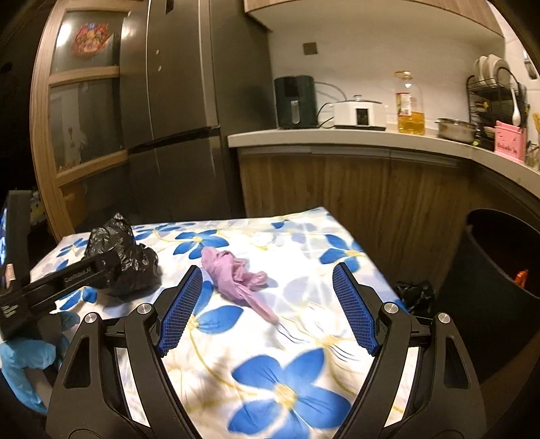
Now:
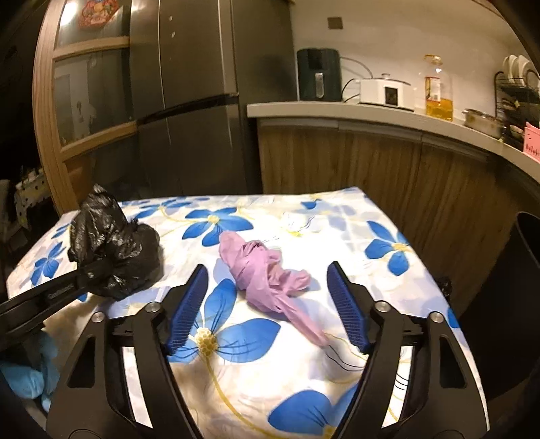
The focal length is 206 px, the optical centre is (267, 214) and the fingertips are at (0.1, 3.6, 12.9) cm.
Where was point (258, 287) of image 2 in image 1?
[224, 279]
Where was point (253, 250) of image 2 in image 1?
[223, 256]
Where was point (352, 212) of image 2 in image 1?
[313, 229]
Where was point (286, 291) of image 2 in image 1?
[249, 287]
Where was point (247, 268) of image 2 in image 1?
[217, 268]
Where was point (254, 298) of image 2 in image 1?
[223, 288]
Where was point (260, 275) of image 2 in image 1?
[226, 272]
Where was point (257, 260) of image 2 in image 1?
[224, 262]
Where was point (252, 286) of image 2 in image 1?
[221, 279]
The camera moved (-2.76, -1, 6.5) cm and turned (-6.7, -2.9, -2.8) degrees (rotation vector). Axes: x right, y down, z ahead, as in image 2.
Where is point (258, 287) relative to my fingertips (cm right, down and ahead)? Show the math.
Match in image 1: (224, 279)
Lens distortion: small
With the camera's turn undone = (224, 279) rotated by (6.7, 2.9, 2.8) degrees = (233, 251)
Disparity in y = 251 - 287 = -36 px
Pixels from centre = 251 - 214 = 37 px
Depth = (focal length * move down - pixels from centre * move ahead) / disparity = (206 * (-1) - 37 * 6.5) / (-36) = (-206 - 240.5) / (-36) = -446.5 / (-36) = 12.4 cm
Right of the camera ~ -0.6 cm
Down from the camera ~ 4.6 cm
Offset = (right, down, depth) - fingertips = (-0.6, 4.6, 12.4) - (0.1, 3.6, 12.9) = (-0.7, 1.0, -0.5) cm
Would the fingertips close on that exact spot? yes
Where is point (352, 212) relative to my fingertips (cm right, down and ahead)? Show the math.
Match in image 1: (313, 229)
Lens distortion: too large to triangulate
Estimated depth ~ 29.2 cm
Right of the camera ~ 12.9 cm
Down from the camera ~ -0.2 cm
Offset = (right, down, depth) - fingertips = (12.9, -0.2, 29.2) - (0.1, 3.6, 12.9) = (12.8, -3.8, 16.3) cm
Would the fingertips close on that exact spot? no
